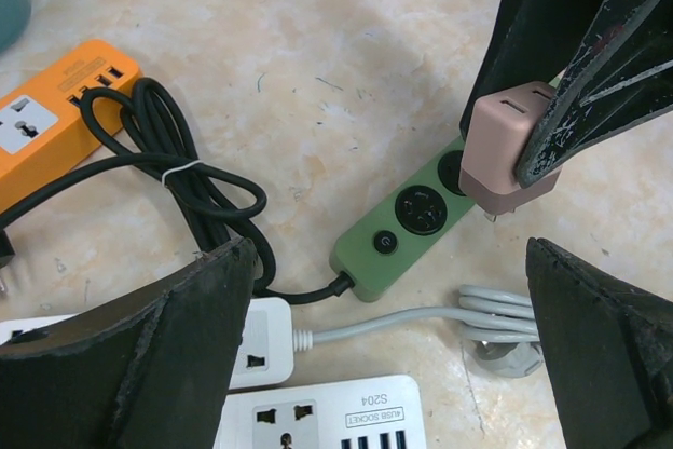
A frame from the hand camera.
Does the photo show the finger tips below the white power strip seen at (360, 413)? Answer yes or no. No.
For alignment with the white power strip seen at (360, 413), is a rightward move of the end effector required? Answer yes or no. No
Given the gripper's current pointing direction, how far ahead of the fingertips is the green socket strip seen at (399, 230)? Along where the gripper points, the separation between its tips and the green socket strip seen at (399, 230) is 99 mm.
